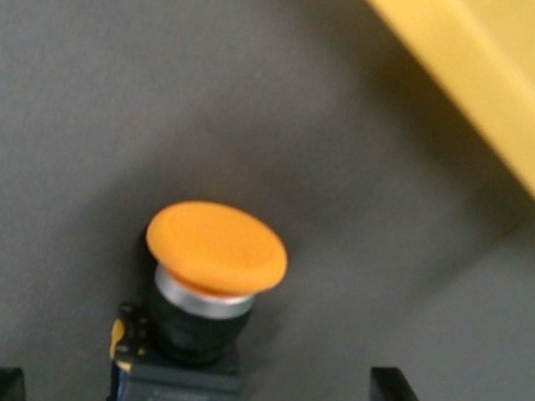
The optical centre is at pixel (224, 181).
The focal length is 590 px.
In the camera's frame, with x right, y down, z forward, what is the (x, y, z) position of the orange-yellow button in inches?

(-0.1, 0.7, 6.3)

